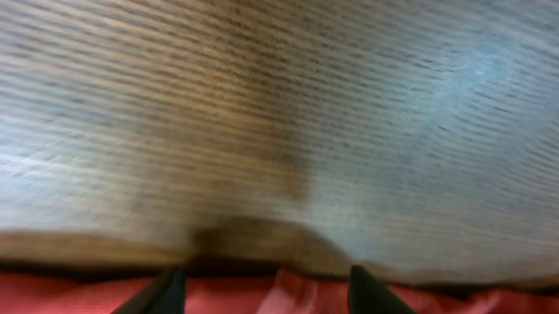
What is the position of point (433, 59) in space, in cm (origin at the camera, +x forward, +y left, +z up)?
(8.9, -4.1, 2.6)

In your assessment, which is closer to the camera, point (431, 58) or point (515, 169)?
point (431, 58)

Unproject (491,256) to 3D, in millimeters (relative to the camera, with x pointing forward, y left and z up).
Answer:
(147, -94, -45)

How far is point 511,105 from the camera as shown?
10.4cm

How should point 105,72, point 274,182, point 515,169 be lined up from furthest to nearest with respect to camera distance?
point 515,169, point 274,182, point 105,72

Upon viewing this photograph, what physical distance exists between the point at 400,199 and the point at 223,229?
6.1 centimetres

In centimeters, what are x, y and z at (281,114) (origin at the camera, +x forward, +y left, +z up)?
(8.7, 0.0, 1.1)

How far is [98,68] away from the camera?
0.07 meters

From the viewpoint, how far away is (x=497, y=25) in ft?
0.29

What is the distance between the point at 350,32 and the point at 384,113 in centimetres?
2.6

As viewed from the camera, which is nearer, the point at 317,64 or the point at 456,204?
the point at 317,64

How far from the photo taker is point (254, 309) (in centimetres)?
10.2

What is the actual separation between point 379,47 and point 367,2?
12 mm

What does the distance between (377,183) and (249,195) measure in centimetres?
4.2

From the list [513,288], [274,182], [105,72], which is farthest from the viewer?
[513,288]

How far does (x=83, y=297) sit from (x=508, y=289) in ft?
0.62

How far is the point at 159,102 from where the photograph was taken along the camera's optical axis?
78mm

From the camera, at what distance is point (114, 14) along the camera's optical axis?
0.07 meters

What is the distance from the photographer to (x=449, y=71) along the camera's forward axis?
0.09m

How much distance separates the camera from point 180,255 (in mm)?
104

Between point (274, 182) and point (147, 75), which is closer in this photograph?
point (147, 75)

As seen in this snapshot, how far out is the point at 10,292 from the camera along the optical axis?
82 millimetres

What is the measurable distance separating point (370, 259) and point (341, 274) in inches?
0.50
